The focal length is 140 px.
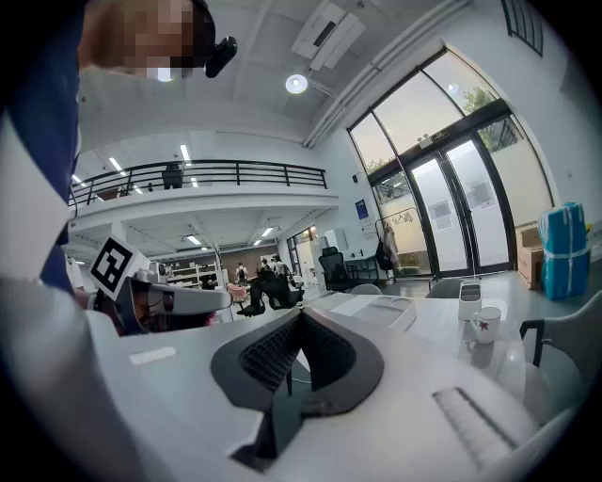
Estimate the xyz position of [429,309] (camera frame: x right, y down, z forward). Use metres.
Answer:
(0.570, 0.320, 0.479)

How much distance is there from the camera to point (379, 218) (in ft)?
10.04

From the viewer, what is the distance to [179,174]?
2210mm

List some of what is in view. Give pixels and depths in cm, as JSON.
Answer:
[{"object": "box", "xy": [388, 312], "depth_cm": 48.1}]

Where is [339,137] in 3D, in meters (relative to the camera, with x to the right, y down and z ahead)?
(0.996, -2.843, 3.449)

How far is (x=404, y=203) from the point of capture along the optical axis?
8.433 ft

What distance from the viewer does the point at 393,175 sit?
2667 mm

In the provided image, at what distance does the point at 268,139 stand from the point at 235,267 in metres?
4.49

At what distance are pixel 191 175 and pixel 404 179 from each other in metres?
4.44

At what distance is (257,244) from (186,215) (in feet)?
10.15

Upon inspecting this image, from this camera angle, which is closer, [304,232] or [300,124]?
[300,124]

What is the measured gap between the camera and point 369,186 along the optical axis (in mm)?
3165

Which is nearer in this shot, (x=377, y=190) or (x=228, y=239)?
(x=377, y=190)

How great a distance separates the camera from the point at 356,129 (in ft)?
10.40

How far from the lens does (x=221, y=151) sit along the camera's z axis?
2851 mm

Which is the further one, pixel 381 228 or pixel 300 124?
pixel 300 124

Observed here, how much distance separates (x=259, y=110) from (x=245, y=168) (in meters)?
2.06

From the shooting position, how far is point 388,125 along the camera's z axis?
2.40 m
